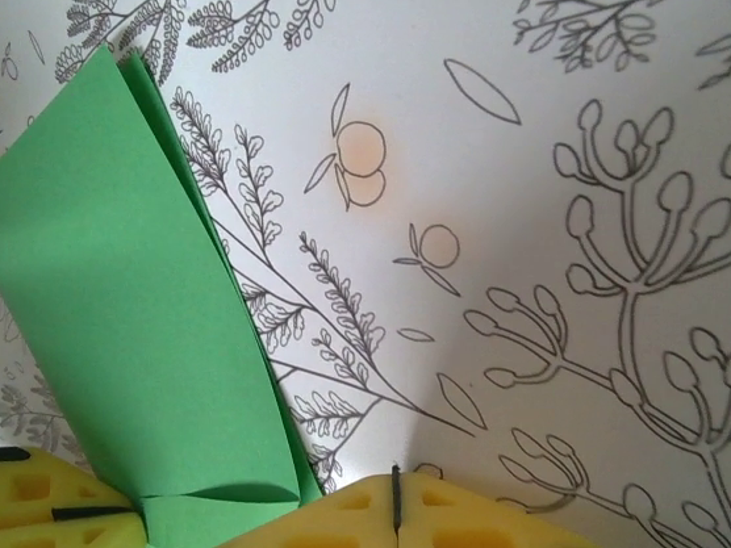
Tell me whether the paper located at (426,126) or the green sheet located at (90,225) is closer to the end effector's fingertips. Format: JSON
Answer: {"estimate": "paper"}
